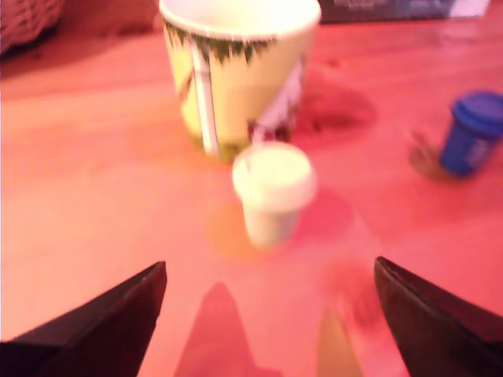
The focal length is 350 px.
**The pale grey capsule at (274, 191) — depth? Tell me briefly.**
Estimated at 144 mm.

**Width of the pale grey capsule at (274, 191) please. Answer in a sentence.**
That'd be about 35 mm.

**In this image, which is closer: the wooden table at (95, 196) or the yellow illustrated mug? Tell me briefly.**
The yellow illustrated mug, I think.

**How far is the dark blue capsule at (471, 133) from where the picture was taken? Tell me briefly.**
Roughly 192 mm from the viewpoint.

